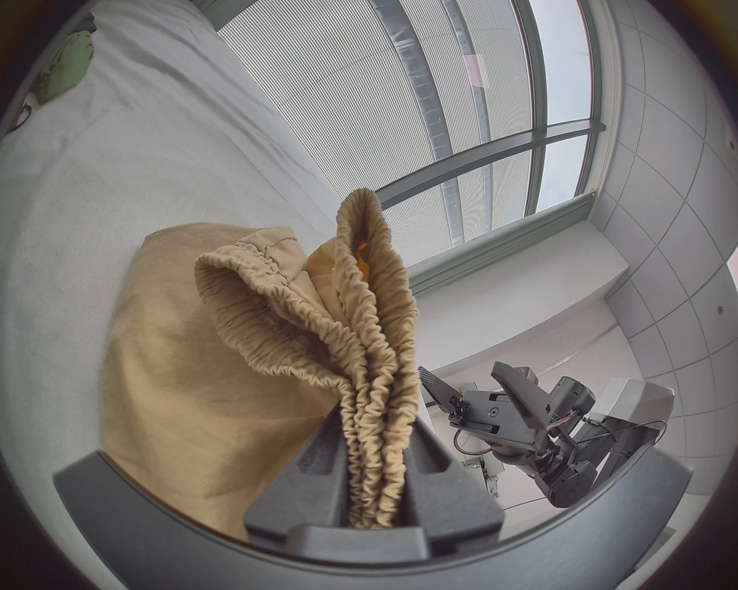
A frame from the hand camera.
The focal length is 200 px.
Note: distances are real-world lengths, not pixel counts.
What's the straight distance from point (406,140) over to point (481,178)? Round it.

approximately 65 centimetres

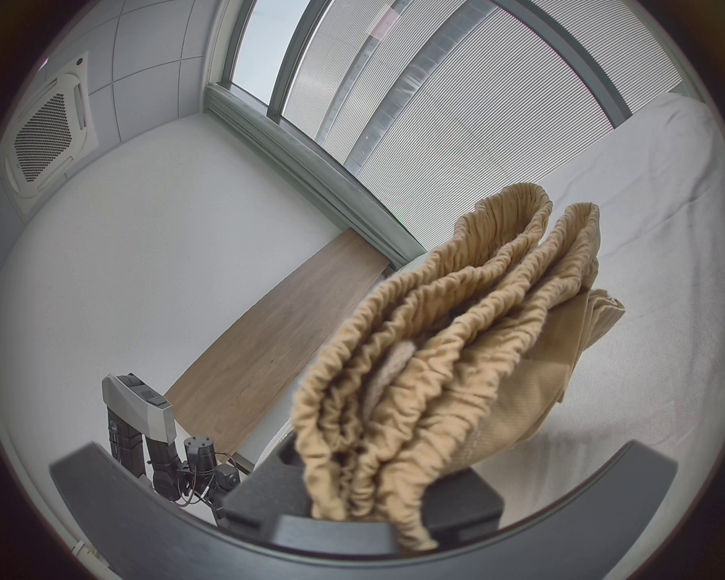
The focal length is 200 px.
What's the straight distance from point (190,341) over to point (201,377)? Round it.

approximately 18 centimetres

